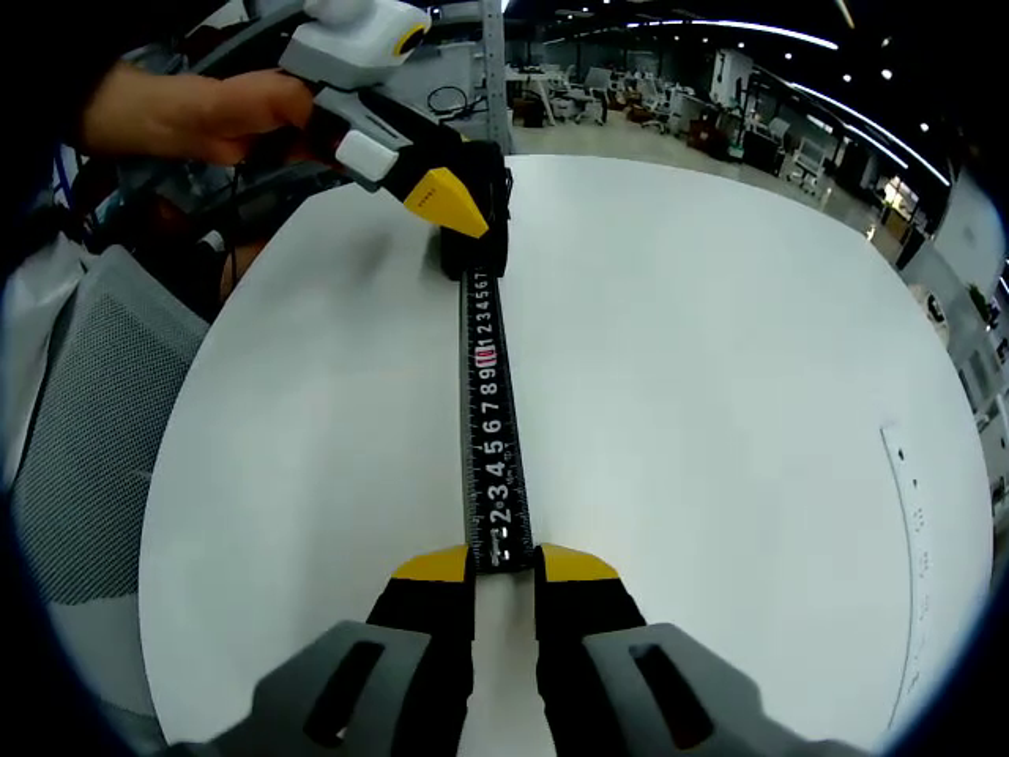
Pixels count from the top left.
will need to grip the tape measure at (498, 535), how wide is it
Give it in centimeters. 2 cm
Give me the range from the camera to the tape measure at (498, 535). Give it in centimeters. 11 cm
